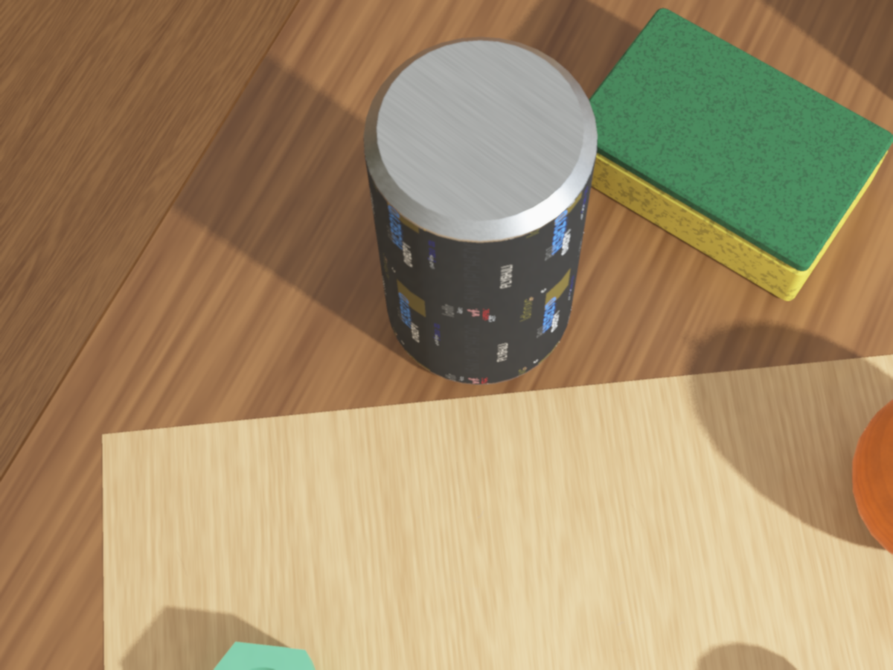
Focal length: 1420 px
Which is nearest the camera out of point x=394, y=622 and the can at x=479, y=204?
The can at x=479, y=204.
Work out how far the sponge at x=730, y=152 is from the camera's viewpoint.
~49.5cm.
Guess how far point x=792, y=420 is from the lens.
~49.0cm.
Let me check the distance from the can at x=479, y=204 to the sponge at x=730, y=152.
~14.3cm.
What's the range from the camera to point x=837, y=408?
~49.1cm.
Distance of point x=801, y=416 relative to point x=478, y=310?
~13.2cm.
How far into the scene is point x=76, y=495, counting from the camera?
~48.5cm.
